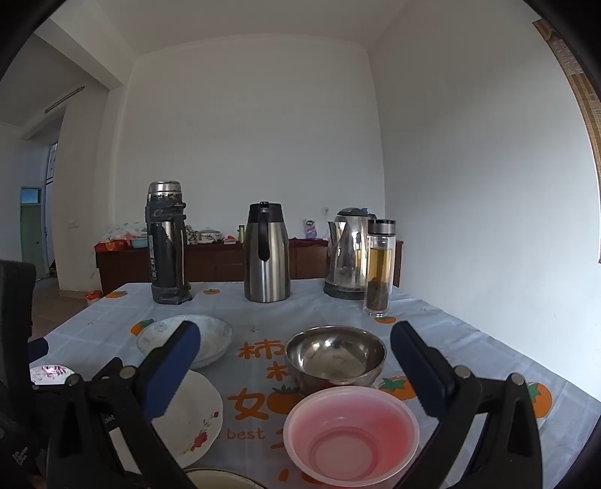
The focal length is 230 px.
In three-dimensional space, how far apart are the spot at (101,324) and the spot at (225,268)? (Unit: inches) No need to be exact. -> 74 in
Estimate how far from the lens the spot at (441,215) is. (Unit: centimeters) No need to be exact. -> 174 cm
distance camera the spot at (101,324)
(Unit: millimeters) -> 382 mm
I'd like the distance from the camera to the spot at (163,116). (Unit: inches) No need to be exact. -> 88 in
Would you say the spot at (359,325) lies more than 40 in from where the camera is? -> no
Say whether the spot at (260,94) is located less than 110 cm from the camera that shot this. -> no
